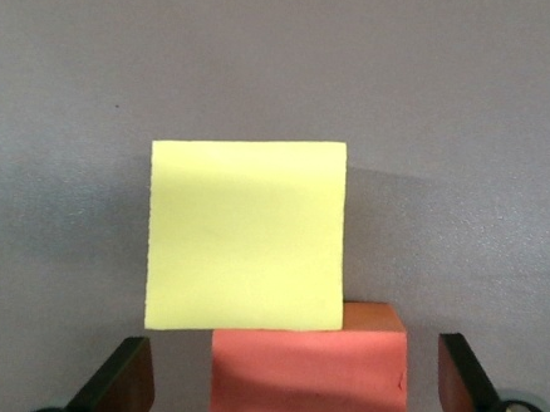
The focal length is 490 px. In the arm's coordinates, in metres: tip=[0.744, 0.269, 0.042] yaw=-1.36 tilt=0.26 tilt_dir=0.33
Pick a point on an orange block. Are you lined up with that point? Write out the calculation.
Orange block: at (298, 397)
Going straight down, the gripper lands at: (296, 343)
Gap right in the image ~ 0.001 m
Gap up in the image ~ -0.014 m
Image right, in the arm's axes = (cos(yaw), sin(yaw)) = (cos(-1.36), sin(-1.36)) = (0.209, -0.978)
Image up, in the arm's axes = (-sin(yaw), cos(yaw)) = (0.978, 0.209)
Move = gap right * image right + gap up * image up = 0.001 * (0.209, -0.978) + (-0.014) * (0.978, 0.209) = (-0.013, -0.004) m
New position = tip + move = (0.744, 0.269) + (-0.013, -0.004) = (0.731, 0.265) m
Distance to move = sqrt((-0.013)**2 + (-0.004)**2) = 0.014 m
Lined up (within 0.02 m)? 0.014 < 0.02, so yes
